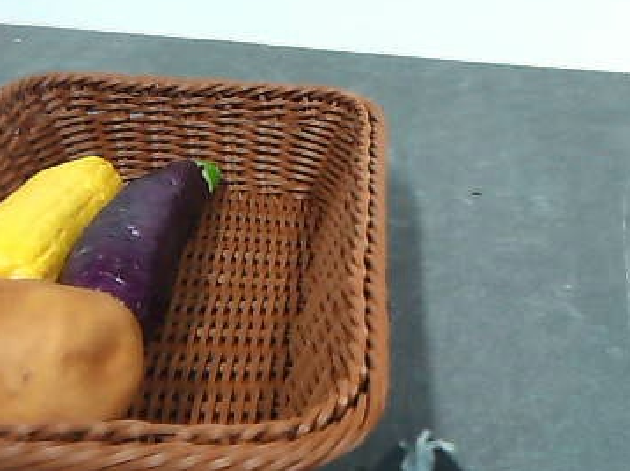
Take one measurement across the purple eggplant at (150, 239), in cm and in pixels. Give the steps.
Actual span ≈ 3.6 cm
Opposite edges: (101, 211), (180, 257)
Span in the image = √((180 − 101)² + (257 − 211)²) = 91 px
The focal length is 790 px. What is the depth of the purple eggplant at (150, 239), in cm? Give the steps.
Depth = focal length × actual span / span in the image = 790 × 3.6 / 91 = 31.3 cm
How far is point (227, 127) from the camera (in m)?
0.42
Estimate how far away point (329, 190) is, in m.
0.42
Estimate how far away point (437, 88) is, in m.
0.64
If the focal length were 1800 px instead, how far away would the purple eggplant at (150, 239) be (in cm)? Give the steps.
Depth = focal length × actual span / span in the image = 1800 × 3.6 / 91 = 71.2 cm
